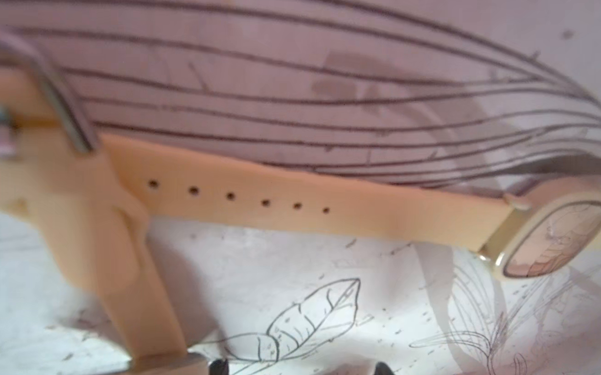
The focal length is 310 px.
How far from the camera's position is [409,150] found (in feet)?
0.221

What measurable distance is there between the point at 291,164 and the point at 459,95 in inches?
1.43

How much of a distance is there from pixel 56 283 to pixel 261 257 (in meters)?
0.044

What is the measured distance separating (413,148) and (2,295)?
0.091 m

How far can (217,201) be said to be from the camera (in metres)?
0.061

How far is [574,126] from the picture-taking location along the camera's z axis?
0.075 m

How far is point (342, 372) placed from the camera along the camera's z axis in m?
0.122

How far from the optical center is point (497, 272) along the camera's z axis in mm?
91

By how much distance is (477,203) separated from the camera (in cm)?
8.0

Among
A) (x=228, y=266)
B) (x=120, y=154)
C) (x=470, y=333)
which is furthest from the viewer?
(x=470, y=333)

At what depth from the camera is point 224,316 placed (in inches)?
3.31

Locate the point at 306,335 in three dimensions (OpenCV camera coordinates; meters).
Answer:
(0.002, 0.046, 0.099)

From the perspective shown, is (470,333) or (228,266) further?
(470,333)

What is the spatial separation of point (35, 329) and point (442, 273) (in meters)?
0.111

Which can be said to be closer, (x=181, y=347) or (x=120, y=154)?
(x=120, y=154)

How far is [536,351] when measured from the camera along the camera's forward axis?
0.165m

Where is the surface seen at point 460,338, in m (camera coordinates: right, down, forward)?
(0.070, 0.062, 0.131)

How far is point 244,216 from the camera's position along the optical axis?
0.064m

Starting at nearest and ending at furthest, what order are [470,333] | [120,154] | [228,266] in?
[120,154] < [228,266] < [470,333]

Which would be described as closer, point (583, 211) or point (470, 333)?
point (583, 211)

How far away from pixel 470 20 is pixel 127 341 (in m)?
0.095

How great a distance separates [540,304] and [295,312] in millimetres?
114

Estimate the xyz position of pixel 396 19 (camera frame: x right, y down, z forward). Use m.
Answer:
(0.016, -0.026, 0.052)
